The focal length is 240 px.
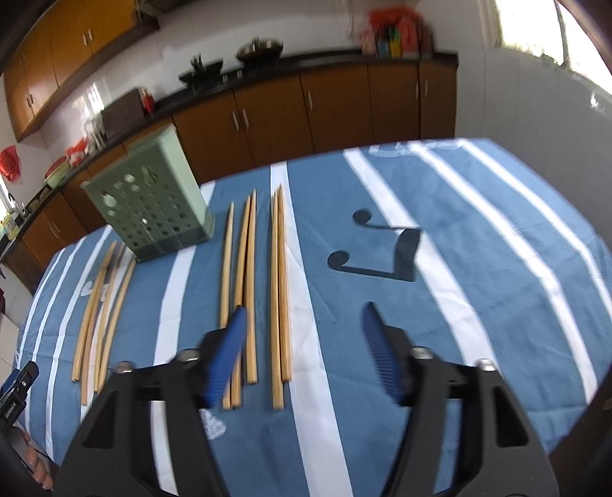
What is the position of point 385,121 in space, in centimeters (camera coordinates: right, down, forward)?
(52.8, -84.0, 133.8)

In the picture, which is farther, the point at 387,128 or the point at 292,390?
the point at 387,128

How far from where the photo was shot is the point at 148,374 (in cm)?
6.3

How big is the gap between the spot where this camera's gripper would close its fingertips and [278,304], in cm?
7.5

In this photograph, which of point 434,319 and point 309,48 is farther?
point 309,48

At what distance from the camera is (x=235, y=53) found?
1245mm

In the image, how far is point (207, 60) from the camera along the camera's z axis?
123.0cm

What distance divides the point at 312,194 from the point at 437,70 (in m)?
1.642

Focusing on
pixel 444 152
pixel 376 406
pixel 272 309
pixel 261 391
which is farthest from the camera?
pixel 444 152

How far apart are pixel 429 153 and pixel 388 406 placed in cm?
41.0

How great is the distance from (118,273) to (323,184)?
0.343 m

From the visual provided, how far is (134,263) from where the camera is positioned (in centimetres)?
27.9

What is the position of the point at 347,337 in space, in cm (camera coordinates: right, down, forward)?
(3.2, 6.9, 17.2)

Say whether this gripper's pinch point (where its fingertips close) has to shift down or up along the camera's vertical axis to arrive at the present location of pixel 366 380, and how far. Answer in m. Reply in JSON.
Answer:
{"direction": "down", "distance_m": 0.057}

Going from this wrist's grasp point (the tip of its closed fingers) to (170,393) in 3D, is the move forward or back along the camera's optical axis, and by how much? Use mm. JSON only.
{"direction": "back", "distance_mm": 77}

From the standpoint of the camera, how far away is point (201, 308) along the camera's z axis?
21.3 cm

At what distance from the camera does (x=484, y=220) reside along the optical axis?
23.1cm

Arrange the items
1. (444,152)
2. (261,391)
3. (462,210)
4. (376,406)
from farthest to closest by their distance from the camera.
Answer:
(444,152) → (462,210) → (261,391) → (376,406)

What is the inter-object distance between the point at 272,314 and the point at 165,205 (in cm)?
17.7

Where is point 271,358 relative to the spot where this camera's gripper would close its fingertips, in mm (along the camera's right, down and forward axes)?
(-27, 46, 35)

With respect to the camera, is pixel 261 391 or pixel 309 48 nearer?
pixel 261 391

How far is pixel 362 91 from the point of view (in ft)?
3.867

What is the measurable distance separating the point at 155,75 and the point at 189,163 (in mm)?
931

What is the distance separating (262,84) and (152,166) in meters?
1.192

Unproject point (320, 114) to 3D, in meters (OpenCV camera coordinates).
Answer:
(0.087, -0.804, 1.251)

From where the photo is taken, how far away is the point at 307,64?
1057 mm

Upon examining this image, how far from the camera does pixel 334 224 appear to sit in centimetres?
26.6
